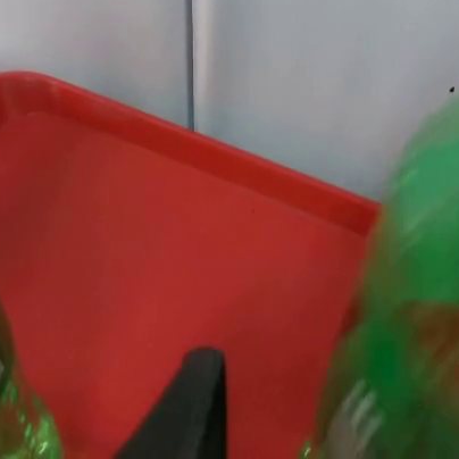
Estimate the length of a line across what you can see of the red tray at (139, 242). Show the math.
Actual size ≈ 14.3 cm
Edges: (63, 436), (161, 120)
Apparent size = sqrt((161 - 63)^2 + (436 - 120)^2) = 331 px
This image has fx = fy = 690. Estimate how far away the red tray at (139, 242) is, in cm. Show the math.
Depth = focal length * actual size / apparent size = 690 * 14.3 / 331 = 29.8 cm
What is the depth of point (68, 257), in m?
0.29
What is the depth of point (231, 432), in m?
0.25
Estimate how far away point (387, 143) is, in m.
0.28
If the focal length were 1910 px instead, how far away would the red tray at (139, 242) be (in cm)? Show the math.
Depth = focal length * actual size / apparent size = 1910 * 14.3 / 331 = 82.5 cm
